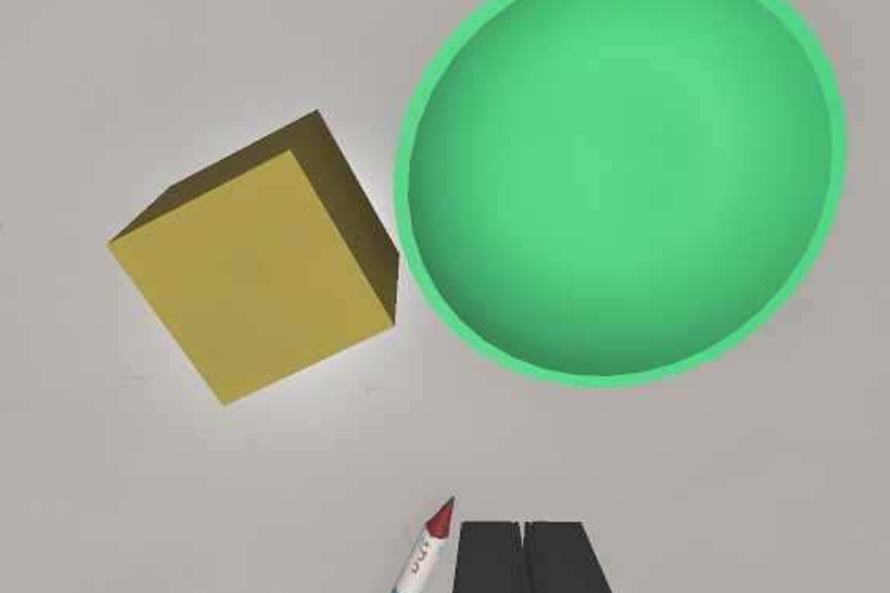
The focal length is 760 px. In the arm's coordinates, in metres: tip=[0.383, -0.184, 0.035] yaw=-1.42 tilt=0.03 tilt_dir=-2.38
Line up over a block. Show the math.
Block: pixel (264, 260)
Going straight down, the gripper lands at: (480, 326)
Gap right in the image ≈ -0.043 m
Gap up in the image ≈ 0.034 m
Image right, in the arm's axes = (cos(yaw), sin(yaw)) = (cos(-1.42), sin(-1.42)) = (0.150, -0.989)
Image up, in the arm's axes = (-sin(yaw), cos(yaw)) = (0.989, 0.150)
Move = gap right * image right + gap up * image up = -0.043 * (0.150, -0.989) + 0.034 * (0.989, 0.150) = (0.027, 0.048) m
Target = tip + move = (0.383, -0.184) + (0.027, 0.048) = (0.410, -0.136) m
Length of the move = sqrt(0.027^2 + 0.048^2) = 0.055 m
Already lined up (within 0.02 m)? 0.055 >= 0.02, so no
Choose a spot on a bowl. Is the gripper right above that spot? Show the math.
Bowl: pixel (620, 166)
Going straight down, the gripper lands at: (480, 326)
Gap right in the image ≈ 0.030 m
Gap up in the image ≈ 0.042 m
Image right, in the arm's axes = (cos(yaw), sin(yaw)) = (cos(-1.42), sin(-1.42)) = (0.150, -0.989)
Image up, in the arm's axes = (-sin(yaw), cos(yaw)) = (0.989, 0.150)
Move = gap right * image right + gap up * image up = 0.030 * (0.150, -0.989) + 0.042 * (0.989, 0.150) = (0.046, -0.023) m
Target = tip + move = (0.383, -0.184) + (0.046, -0.023) = (0.429, -0.207) m
Length of the move = sqrt(0.046^2 + (-0.023)^2) = 0.051 m
Lined up (within 0.02 m)? 0.051 >= 0.02, so no
